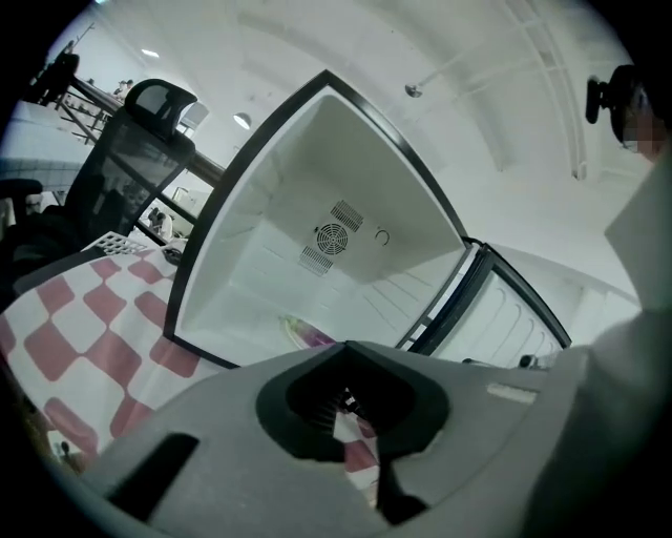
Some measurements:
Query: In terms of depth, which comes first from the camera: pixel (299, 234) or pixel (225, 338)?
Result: pixel (225, 338)
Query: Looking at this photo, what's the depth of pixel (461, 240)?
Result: roughly 27.5cm
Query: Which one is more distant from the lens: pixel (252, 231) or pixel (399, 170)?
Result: pixel (252, 231)
